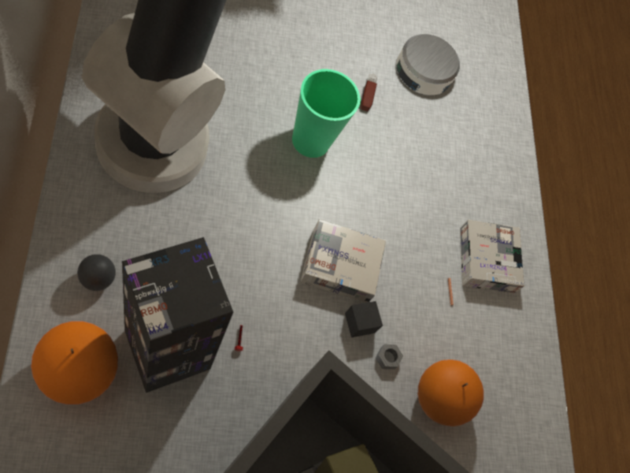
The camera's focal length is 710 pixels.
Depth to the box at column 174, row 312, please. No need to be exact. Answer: Its depth is about 58cm.
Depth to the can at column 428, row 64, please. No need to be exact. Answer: Its depth is about 97cm.
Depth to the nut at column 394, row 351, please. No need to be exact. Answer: Its depth is about 82cm.
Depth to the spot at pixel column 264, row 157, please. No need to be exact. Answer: Its depth is about 90cm.
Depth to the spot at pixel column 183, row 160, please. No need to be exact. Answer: Its depth is about 83cm.
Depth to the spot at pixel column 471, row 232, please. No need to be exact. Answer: Its depth is about 89cm.
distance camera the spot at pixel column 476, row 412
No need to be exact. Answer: About 77cm.
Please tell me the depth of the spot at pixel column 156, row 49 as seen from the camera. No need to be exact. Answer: It's roughly 67cm from the lens.
